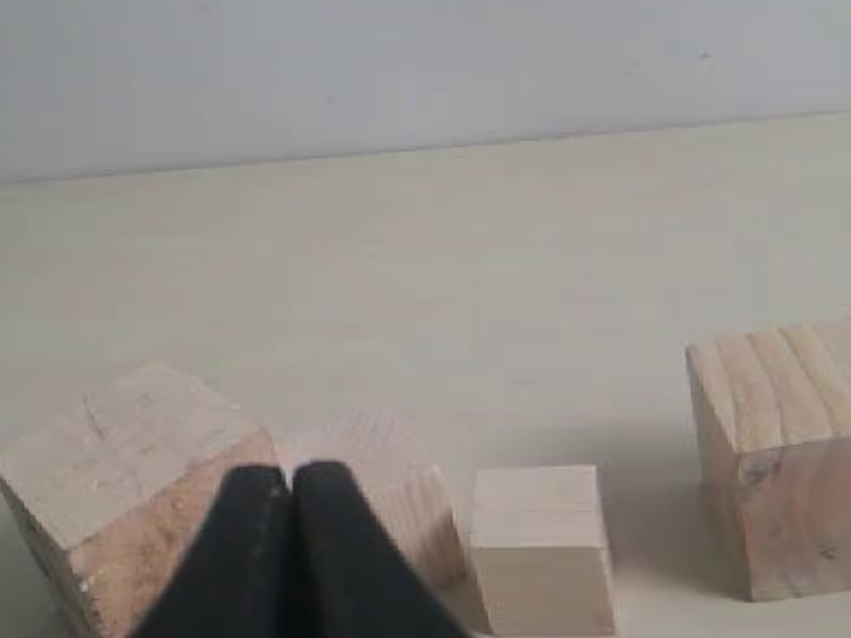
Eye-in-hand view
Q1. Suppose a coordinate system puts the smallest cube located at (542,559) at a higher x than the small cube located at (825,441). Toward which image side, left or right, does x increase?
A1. left

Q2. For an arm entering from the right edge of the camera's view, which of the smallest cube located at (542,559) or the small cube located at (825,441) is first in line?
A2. the small cube

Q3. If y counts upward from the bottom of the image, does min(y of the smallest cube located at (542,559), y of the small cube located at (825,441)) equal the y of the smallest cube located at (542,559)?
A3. yes

